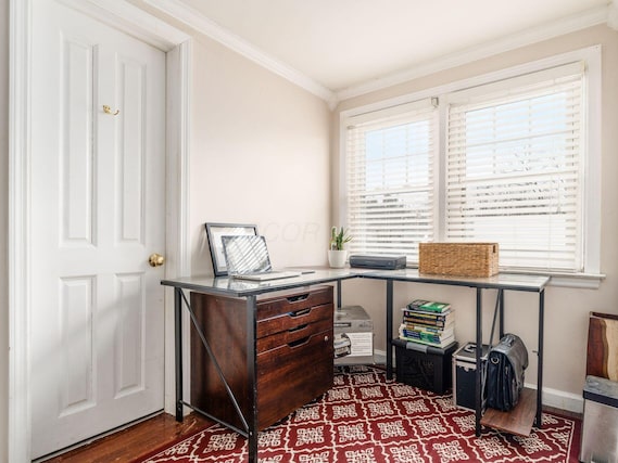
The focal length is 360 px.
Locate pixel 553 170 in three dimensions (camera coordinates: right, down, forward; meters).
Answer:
(1.55, -0.39, 2.28)

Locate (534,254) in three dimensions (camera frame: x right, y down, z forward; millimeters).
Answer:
(1470, 148, 2342)

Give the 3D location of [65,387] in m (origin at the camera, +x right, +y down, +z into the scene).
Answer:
(-1.20, 0.77, 1.80)

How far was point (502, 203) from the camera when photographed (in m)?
2.47

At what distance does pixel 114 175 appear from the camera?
1.99 meters

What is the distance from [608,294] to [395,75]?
82.5 inches

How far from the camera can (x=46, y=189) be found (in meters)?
1.72

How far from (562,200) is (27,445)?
3.12 meters

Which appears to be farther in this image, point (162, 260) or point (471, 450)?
point (162, 260)

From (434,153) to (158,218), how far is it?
80.3 inches

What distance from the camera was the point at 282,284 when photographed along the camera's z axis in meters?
1.80

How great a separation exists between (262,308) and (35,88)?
4.85ft

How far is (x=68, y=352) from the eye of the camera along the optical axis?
5.92ft

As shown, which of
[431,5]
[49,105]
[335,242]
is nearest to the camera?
[49,105]

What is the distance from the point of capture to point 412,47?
8.25 feet

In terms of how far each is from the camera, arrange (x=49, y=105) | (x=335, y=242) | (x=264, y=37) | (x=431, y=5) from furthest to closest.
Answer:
1. (x=335, y=242)
2. (x=264, y=37)
3. (x=431, y=5)
4. (x=49, y=105)

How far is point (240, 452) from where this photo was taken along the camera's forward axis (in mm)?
1783

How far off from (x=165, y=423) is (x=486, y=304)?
2.18m

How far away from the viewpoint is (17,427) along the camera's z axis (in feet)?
5.20

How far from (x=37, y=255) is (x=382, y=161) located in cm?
246

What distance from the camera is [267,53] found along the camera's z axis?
104 inches

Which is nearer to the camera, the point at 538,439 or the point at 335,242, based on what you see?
the point at 538,439
